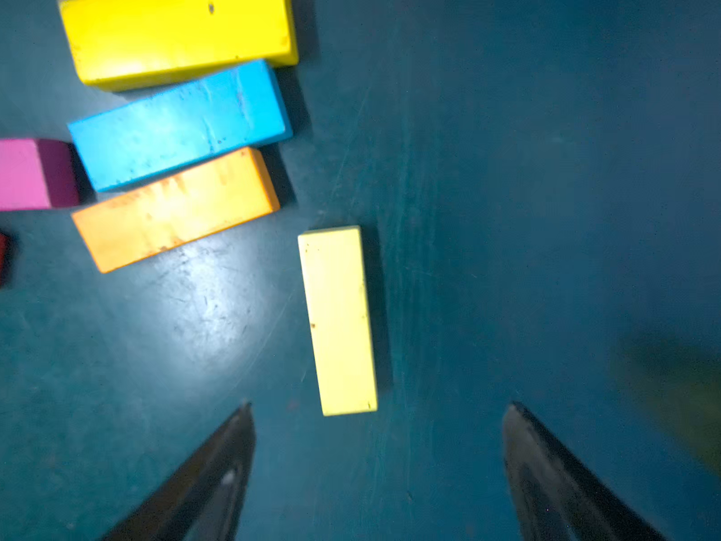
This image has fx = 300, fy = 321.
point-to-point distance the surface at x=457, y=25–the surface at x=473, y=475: 22.7 centimeters
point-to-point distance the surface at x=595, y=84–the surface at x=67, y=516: 36.7 centimeters
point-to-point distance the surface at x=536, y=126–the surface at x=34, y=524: 35.3 centimeters
